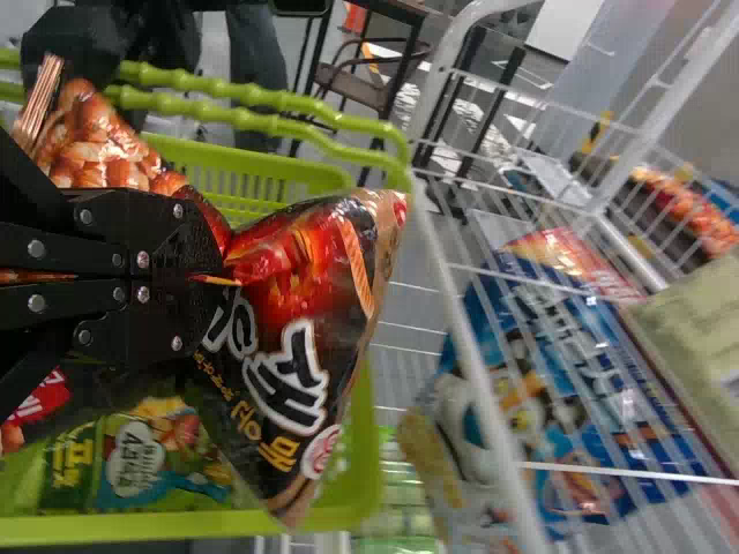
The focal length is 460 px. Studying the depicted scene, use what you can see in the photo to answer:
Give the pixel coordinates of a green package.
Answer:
(139, 462)

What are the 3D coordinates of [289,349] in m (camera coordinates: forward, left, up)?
(0.181, 0.034, -0.030)

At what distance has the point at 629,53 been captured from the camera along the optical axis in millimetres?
2028

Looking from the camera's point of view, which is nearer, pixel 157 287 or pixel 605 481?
pixel 157 287

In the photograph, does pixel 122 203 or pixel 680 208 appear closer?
pixel 122 203

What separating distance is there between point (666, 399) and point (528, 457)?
0.123m

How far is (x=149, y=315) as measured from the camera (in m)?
0.137

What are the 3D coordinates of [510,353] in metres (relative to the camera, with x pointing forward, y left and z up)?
(0.449, -0.134, -0.079)

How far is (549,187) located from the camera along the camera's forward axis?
6.614ft

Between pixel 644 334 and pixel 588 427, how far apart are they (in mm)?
91

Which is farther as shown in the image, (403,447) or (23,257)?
(403,447)

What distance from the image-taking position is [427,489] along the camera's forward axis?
48.4 cm

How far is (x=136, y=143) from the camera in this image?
19.5 cm

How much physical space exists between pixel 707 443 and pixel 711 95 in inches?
71.09

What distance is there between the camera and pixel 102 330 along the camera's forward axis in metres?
0.117

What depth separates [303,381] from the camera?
0.601 feet

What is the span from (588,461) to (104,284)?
0.378 metres

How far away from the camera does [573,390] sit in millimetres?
396
